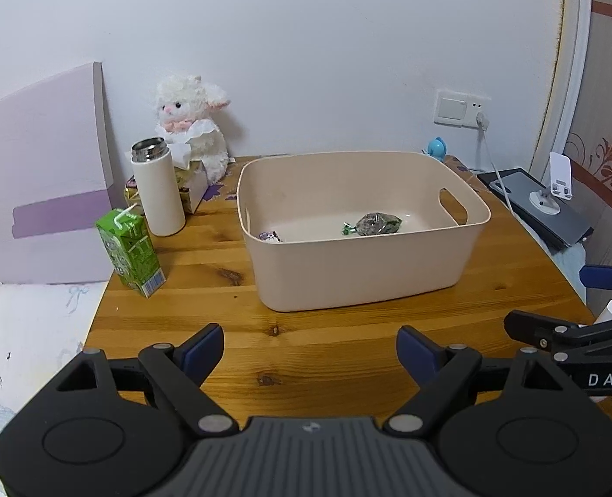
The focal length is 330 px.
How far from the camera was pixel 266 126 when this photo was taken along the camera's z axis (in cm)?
69.8

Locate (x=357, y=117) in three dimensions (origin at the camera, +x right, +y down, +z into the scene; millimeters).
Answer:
(118, -306, 706)

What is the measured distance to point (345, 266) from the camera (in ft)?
1.065

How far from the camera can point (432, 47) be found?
602 mm

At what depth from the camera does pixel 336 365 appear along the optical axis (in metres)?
0.327

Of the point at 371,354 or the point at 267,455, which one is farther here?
the point at 371,354

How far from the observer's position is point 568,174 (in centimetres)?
58.5

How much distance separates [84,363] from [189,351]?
0.042 m

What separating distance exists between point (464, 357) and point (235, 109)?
2.295 feet

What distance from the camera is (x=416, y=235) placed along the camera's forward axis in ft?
1.022

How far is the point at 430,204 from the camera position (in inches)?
19.13

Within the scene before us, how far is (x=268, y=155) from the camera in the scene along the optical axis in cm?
74.4

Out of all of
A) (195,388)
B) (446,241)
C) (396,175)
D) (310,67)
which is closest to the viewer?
(195,388)

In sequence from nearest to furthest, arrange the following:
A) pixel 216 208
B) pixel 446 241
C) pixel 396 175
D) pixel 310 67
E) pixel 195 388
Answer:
pixel 195 388 < pixel 446 241 < pixel 396 175 < pixel 216 208 < pixel 310 67

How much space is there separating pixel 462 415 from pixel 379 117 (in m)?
0.753

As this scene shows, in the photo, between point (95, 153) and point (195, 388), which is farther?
point (95, 153)

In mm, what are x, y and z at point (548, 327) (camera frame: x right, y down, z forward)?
(130, 43, 134)

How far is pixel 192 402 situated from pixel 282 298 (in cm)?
28.4

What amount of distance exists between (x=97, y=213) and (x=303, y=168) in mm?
518

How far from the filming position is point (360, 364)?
0.327 m

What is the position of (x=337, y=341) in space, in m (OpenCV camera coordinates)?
(0.035, 0.104, 0.351)

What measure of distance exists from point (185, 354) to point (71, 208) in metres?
0.741

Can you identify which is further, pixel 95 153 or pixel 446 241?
pixel 95 153
